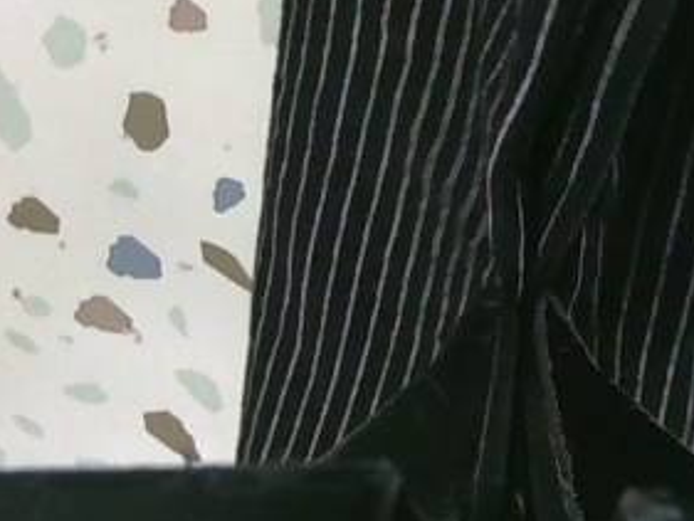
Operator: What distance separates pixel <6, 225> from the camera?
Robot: Its depth is about 273 millimeters.
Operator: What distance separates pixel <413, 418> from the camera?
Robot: Its depth is about 95 millimeters.
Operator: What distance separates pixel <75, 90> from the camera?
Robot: Its depth is about 231 millimeters.
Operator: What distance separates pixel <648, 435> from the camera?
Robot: Its depth is about 86 millimeters.
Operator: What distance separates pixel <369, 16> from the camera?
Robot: Its depth is about 172 millimeters.
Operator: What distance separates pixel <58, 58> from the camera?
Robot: Its depth is about 229 millimeters.
